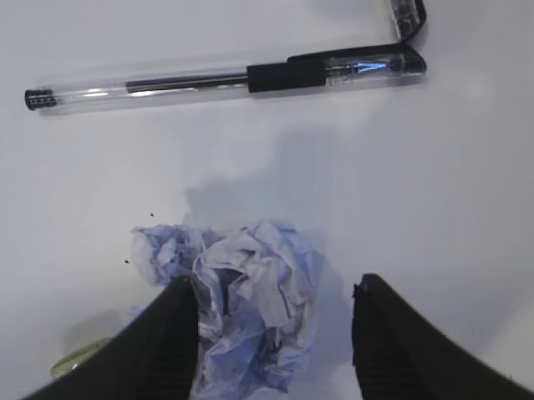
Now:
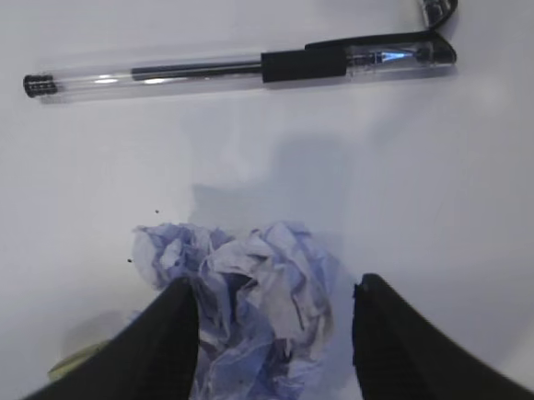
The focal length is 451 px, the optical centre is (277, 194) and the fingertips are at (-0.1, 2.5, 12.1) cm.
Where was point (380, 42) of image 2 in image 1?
[357, 54]
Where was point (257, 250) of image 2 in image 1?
[246, 246]
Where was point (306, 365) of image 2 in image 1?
[294, 352]
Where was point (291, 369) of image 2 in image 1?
[280, 357]
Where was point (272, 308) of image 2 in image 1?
[261, 299]
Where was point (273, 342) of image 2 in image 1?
[264, 333]
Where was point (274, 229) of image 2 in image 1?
[261, 226]
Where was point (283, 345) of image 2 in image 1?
[272, 335]
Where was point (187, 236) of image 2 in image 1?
[181, 237]
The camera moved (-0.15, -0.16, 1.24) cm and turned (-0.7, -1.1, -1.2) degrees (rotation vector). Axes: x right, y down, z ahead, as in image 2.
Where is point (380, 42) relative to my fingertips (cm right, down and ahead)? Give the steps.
In image 1: (357, 54)
Lens distortion: small
With the camera's turn undone = (357, 54) rotated by (0.7, 1.1, 1.2) degrees = (369, 49)
Disparity in x = 369 − 380 = -11 px
Pixels from centre = 369 − 277 = 92 px
Depth = (focal length × move right − pixels from centre × move ahead) / disparity = (451 × (-0.15) − 92 × 1.24) / (-11) = (-67.65 − 114.08) / (-11) = -181.73 / (-11) = 16.5 cm
Right of the camera = (x − centre x) × depth / focal length = (380 − 277) × 16.5 / 451 = 3.8 cm
Down from the camera = (y − centre y) × depth / focal length = (42 − 194) × 16.5 / 451 = -5.6 cm
Offset = (right, down, depth) − fingertips = (3.8, -5.6, 16.5) − (-0.1, 2.5, 12.1) = (3.9, -8.1, 4.4) cm
Between the fingers? no
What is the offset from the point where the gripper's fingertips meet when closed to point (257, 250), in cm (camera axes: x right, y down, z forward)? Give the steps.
In image 1: (246, 246)
Lens distortion: small
With the camera's turn undone = (246, 246) rotated by (0.7, 1.1, 1.2) degrees = (254, 240)
Disparity in y = 240 − 250 = -10 px
Pixels from centre = 240 − 194 = 46 px
Depth = (focal length × move down − pixels from centre × move ahead) / disparity = (451 × (-0.16) − 46 × 1.24) / (-10) = (-72.16 − 57.04) / (-10) = -129.2 / (-10) = 12.9 cm
Right of the camera = (x − centre x) × depth / focal length = (257 − 277) × 12.9 / 451 = -0.6 cm
Down from the camera = (y − centre y) × depth / focal length = (250 − 194) × 12.9 / 451 = 1.6 cm
Offset = (right, down, depth) − fingertips = (-0.6, 1.6, 12.9) − (-0.1, 2.5, 12.1) = (-0.5, -0.9, 0.8) cm
Between the fingers? maybe
